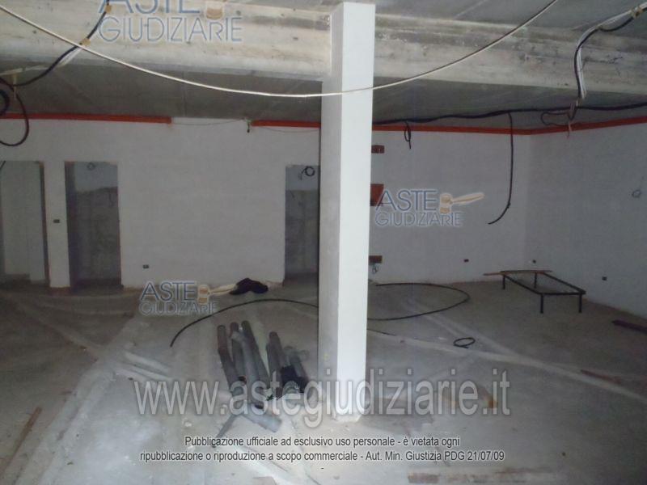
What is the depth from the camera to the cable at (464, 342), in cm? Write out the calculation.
Edge pixels: (452, 344), (476, 341)
Actual size across the line of sight ≈ 25.8 cm
Apparent size = √((476 − 452)² + (344 − 341)²) = 24 px
Focal length ≈ 520 px
Distance from the camera = focal length × actual size ÷ apparent size = 520 × 25.8 ÷ 24 = 559.0 cm
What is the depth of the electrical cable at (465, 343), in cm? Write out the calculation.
Edge pixels: (452, 344), (476, 341)
Actual size across the line of sight ≈ 25.8 cm
Apparent size = √((476 − 452)² + (344 − 341)²) = 24 px
Distance from the camera = focal length × actual size ÷ apparent size = 520 × 25.8 ÷ 24 = 559.0 cm
